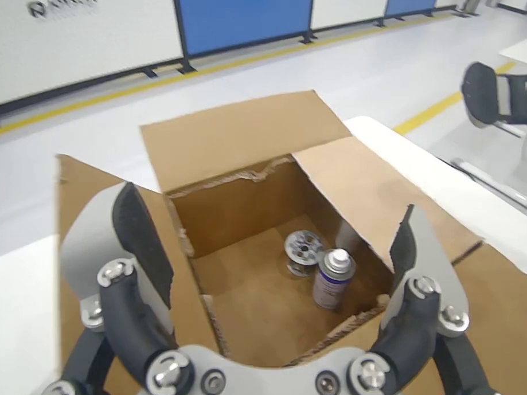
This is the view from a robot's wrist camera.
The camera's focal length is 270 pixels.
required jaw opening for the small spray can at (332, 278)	4 centimetres
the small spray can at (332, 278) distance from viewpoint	33 centimetres
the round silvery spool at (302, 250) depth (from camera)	40 centimetres
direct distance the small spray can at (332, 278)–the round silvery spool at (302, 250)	8 centimetres
